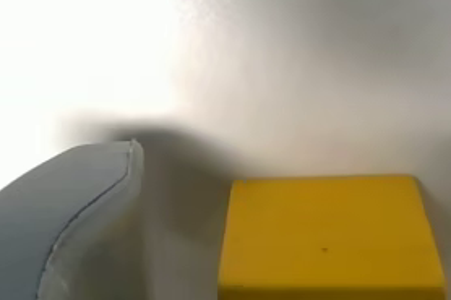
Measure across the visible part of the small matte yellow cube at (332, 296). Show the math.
True size ≈ 4.0 cm
Opposite edges: (219, 296), (445, 296)
Size in the image = 445 - 219 = 226 px
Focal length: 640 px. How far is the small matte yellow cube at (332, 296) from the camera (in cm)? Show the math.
Depth = focal length × true size / size in the image = 640 × 4.0 / 226 = 11.3 cm
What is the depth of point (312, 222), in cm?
13.1
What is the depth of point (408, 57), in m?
0.13
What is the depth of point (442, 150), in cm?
13.6
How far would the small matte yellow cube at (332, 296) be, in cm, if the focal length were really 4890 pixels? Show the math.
Depth = focal length × true size / size in the image = 4890 × 4.0 / 226 = 86.5 cm
